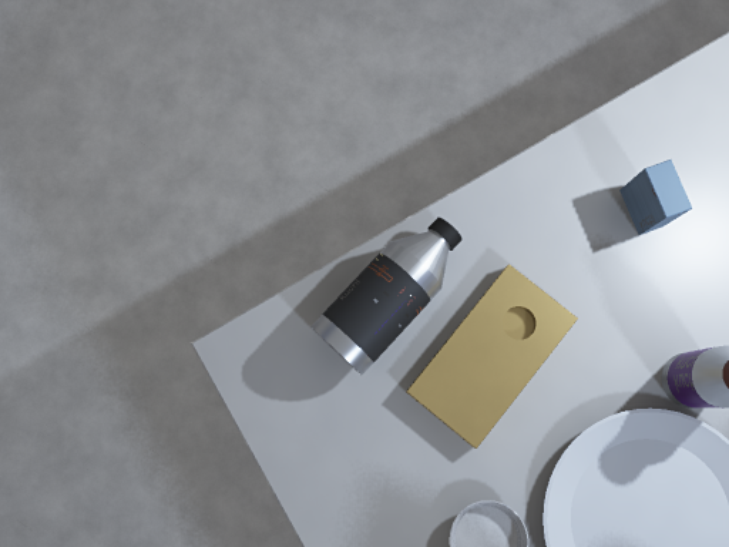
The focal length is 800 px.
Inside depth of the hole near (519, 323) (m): 0.010 m
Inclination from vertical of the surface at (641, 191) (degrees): 0 deg
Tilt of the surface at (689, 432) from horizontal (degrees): 30 deg
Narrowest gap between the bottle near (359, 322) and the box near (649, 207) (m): 0.163 m
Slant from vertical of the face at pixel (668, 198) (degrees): 89 deg
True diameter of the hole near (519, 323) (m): 0.030 m
